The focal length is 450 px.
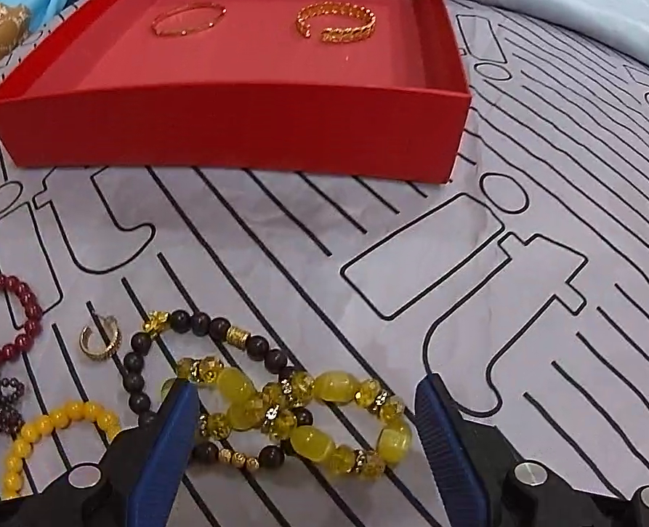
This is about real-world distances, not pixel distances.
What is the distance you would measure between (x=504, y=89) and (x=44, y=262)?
0.277 m

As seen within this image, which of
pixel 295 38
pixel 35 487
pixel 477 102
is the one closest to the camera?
pixel 35 487

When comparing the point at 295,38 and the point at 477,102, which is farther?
the point at 295,38

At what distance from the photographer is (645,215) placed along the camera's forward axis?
0.651ft

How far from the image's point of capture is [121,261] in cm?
18.0

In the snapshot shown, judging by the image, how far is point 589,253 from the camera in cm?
18.3

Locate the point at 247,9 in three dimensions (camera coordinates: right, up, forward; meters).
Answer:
(-0.060, 0.205, 0.318)

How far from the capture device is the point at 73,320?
0.538ft

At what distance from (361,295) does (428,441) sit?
0.245 feet

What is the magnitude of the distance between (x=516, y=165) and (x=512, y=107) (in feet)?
0.180

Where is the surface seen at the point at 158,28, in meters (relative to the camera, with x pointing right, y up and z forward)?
(-0.130, 0.188, 0.306)

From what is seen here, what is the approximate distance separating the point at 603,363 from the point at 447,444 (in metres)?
0.105

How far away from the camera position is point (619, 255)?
18.3cm

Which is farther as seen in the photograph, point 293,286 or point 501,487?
point 293,286

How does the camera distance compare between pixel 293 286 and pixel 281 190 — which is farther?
pixel 281 190

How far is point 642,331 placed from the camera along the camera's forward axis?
0.524ft

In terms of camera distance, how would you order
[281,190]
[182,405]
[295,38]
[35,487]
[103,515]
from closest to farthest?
1. [103,515]
2. [182,405]
3. [35,487]
4. [281,190]
5. [295,38]

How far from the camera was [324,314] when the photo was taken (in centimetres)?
16.7

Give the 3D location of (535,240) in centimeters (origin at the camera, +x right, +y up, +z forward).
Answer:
(9.5, 1.1, 18.7)

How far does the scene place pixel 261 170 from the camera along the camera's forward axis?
0.683 ft

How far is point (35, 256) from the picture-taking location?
181mm

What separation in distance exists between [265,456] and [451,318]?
0.278 feet
